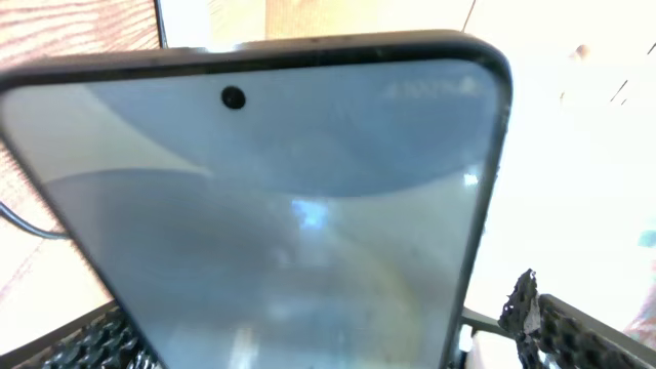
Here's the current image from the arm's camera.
- From the jaws, how far left or right is the phone (cm)?
- About 1.0 cm to the left.
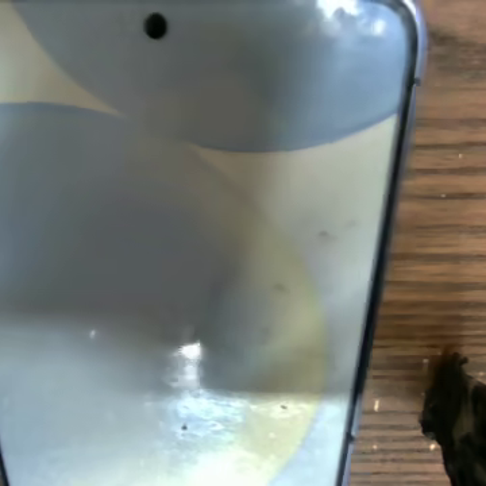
- From the jaws, how far left or right is the phone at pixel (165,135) (cm)?
- About 0.5 cm to the left.
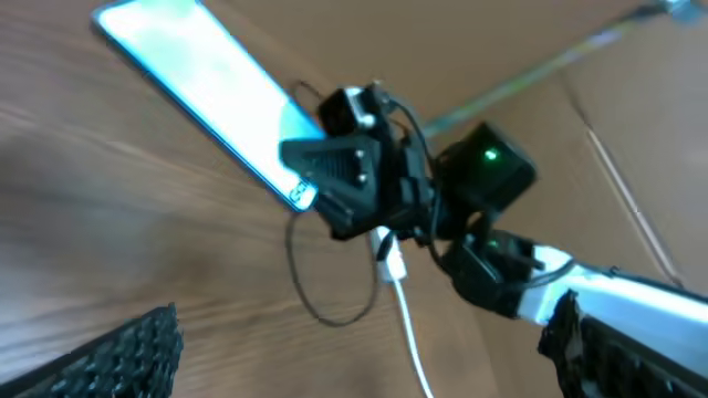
- From the jaws, how far left or right is the phone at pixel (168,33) (cm)?
- About 10.7 cm to the left.
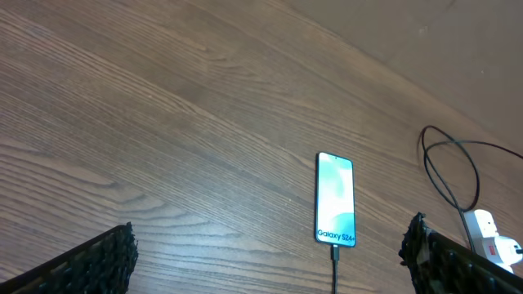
- From the jaws, how far left or right is the phone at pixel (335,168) (cm)?
- About 13.2 cm to the right.
